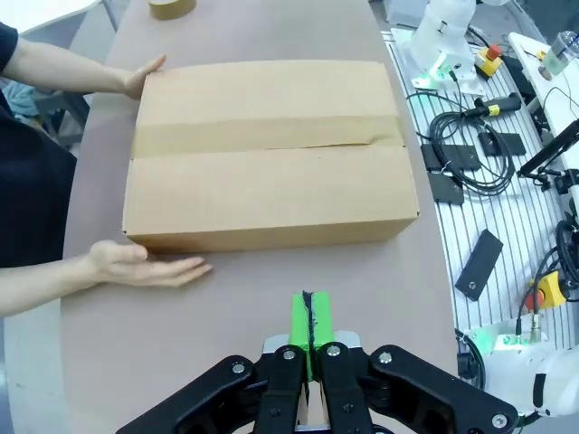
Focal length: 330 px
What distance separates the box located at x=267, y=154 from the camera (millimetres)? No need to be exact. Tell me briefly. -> It's roughly 384 millimeters from the lens.
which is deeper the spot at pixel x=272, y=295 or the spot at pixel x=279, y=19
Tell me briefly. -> The spot at pixel x=279, y=19, I'd say.
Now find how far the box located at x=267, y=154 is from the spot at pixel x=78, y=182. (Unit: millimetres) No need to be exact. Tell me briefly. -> 343 millimeters
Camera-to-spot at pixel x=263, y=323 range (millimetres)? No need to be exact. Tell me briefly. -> Depth: 422 millimeters.
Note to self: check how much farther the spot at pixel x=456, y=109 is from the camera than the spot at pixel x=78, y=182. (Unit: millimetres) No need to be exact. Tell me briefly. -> Looks like 256 millimeters.
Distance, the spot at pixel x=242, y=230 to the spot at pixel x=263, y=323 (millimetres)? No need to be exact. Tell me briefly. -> I'd say 143 millimeters.
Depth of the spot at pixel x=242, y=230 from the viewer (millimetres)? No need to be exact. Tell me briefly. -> I'd estimate 357 millimeters.
